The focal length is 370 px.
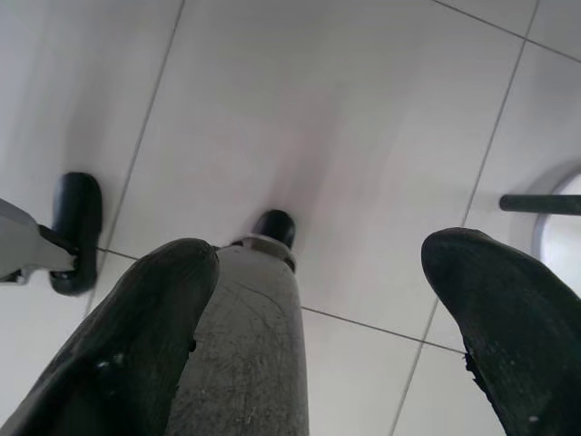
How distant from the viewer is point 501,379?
70 mm

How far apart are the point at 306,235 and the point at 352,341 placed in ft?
0.674

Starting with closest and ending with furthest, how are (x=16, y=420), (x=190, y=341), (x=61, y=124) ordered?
1. (x=16, y=420)
2. (x=190, y=341)
3. (x=61, y=124)

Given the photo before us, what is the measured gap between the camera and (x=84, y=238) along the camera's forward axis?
0.560 meters

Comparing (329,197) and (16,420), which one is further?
(329,197)

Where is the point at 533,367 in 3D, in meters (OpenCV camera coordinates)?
(0.041, 0.026, 0.062)

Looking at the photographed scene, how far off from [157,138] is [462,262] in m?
0.576

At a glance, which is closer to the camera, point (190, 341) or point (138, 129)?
point (190, 341)

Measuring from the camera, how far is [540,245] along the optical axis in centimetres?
63.7

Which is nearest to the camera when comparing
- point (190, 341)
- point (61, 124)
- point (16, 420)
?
point (16, 420)

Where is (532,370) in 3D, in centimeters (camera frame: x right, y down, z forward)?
(4.1, 2.7, 6.2)

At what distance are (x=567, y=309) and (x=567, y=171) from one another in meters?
0.761

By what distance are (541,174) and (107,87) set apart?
2.478 ft

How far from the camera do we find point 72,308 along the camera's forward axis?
596mm

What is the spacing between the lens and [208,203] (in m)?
0.594

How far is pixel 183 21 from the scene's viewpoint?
58.5 cm

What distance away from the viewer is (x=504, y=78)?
0.633 m

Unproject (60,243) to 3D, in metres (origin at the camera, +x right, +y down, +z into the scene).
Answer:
(-0.317, 0.041, 0.501)

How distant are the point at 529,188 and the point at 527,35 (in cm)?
26.1

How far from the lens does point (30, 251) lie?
436mm

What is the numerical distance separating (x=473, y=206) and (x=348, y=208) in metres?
0.225

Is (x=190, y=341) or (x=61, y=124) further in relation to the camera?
(x=61, y=124)

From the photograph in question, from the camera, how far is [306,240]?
611 mm
